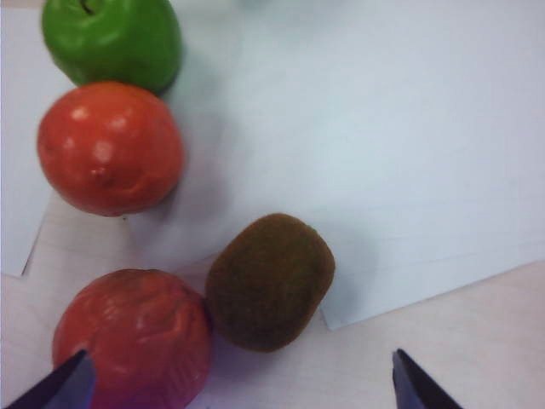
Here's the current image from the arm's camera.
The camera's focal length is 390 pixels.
### Where's the orange relative to the claw, left or right?
left

### Should the end effector go left or right so it's aligned with the apple?
left

### How far are you from the kiwi? Measure from the fingertips. A rough figure will do.
3 inches

### What distance is the orange from the camera at? A rough figure will do.
7 inches

### If we only count the gripper's forward direction, how far is the apple from the fingertips? A rough figure will do.
7 inches

### Vertically, in the gripper's view, how far is the apple from the jaws' center line? A rough figure will do.
up 2 inches

